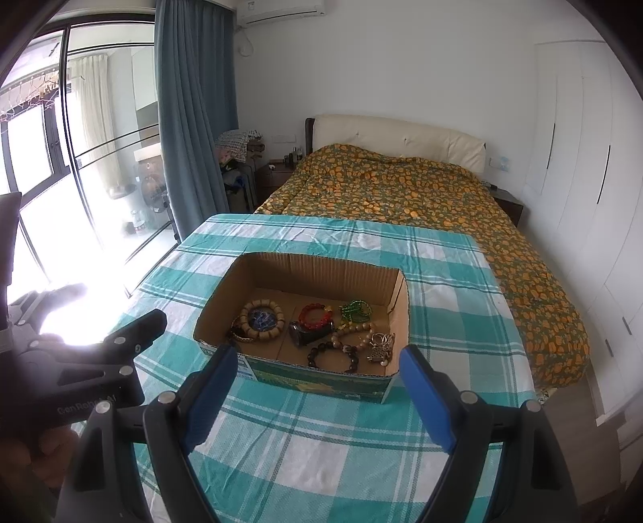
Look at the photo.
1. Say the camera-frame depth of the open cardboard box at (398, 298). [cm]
39.7cm
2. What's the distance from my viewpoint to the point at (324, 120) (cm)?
196.0cm
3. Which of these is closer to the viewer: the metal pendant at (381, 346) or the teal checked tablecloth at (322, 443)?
The teal checked tablecloth
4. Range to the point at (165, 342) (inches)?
15.4in
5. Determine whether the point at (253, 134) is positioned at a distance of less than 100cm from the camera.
No
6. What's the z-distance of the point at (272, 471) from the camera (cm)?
23.9cm
